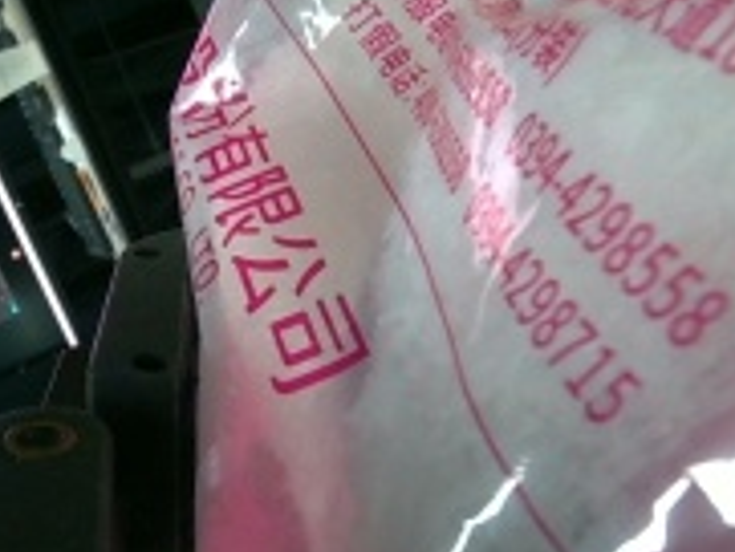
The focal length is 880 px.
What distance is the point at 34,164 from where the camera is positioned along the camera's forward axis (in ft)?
5.666

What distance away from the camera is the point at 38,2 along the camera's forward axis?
119.6 centimetres

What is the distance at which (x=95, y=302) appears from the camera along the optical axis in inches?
72.49

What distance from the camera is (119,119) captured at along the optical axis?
6.044ft

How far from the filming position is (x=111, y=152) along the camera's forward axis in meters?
1.252

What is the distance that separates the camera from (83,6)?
185.6 cm

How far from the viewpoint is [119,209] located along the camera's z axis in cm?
125.9

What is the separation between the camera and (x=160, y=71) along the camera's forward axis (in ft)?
6.161

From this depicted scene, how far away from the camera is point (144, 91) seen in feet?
6.118
